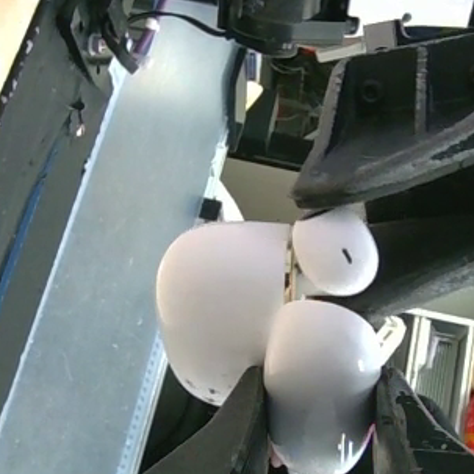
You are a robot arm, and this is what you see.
**Question:** From this vantage point, how far off is the white earbud located at x=335, y=249, in centimetres? Just the number.
**Answer:** 14

